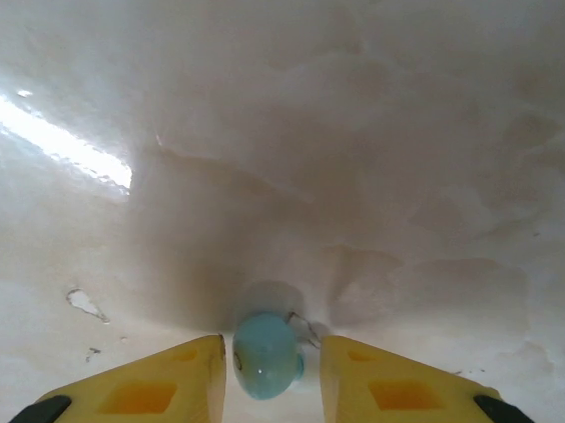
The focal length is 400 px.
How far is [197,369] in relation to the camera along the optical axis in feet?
0.239

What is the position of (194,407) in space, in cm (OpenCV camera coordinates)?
(-1.4, 3.1, 6.2)

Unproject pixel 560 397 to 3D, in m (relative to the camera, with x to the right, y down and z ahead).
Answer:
(0.088, 0.059, 0.126)

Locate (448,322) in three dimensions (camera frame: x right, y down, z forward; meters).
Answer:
(0.043, 0.029, 0.103)

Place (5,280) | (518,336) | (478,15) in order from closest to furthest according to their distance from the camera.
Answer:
1. (478,15)
2. (5,280)
3. (518,336)

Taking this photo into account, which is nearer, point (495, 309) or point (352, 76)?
point (352, 76)

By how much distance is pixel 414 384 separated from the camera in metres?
0.071

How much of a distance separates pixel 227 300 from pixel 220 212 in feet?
0.081

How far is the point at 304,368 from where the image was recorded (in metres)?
0.109

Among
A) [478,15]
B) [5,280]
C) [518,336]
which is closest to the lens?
[478,15]

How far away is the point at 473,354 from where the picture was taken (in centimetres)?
11.1

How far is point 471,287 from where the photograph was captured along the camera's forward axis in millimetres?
96

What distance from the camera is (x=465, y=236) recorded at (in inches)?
3.45

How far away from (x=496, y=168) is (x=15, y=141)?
0.091 m

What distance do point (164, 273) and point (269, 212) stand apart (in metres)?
0.028

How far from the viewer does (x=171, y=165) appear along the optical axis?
0.073m

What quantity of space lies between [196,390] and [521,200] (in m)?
0.074

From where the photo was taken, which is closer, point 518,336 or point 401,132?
point 401,132

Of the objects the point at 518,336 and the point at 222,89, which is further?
the point at 518,336

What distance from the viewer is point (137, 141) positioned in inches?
2.75

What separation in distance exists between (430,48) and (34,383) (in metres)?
0.124

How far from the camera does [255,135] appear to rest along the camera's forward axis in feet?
0.233

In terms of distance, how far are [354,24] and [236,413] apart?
10.9 cm
